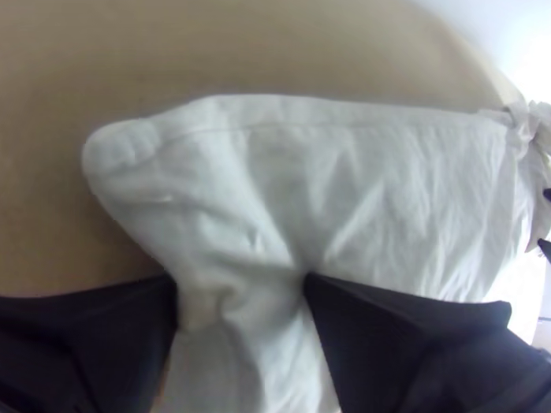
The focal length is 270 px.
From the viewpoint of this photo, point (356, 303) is 76 millimeters away.
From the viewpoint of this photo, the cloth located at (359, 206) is 121 millimeters away.
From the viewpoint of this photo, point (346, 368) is 79 millimeters away.
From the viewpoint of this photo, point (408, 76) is 176 millimeters away.
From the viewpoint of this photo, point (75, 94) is 89 millimeters away.
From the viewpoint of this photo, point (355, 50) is 153 millimeters away.
